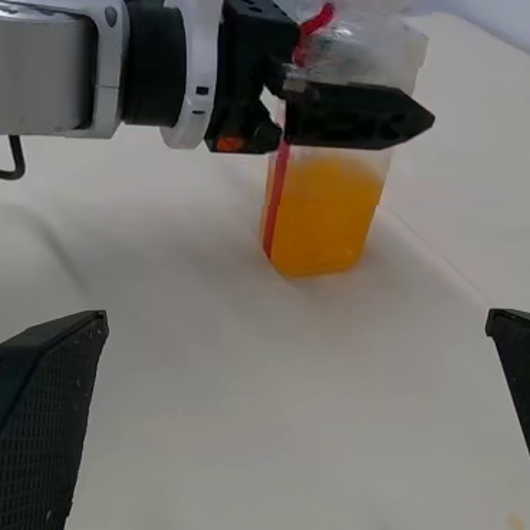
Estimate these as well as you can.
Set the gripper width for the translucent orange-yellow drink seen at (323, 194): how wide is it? 6.0 cm
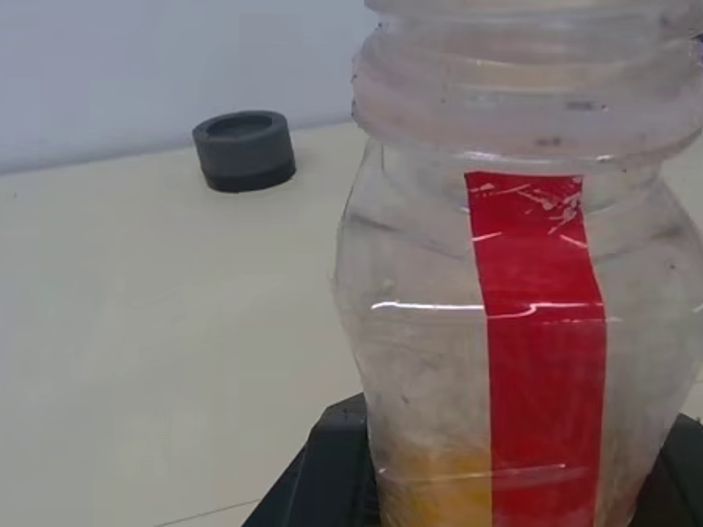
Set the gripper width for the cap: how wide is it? 6.4 cm
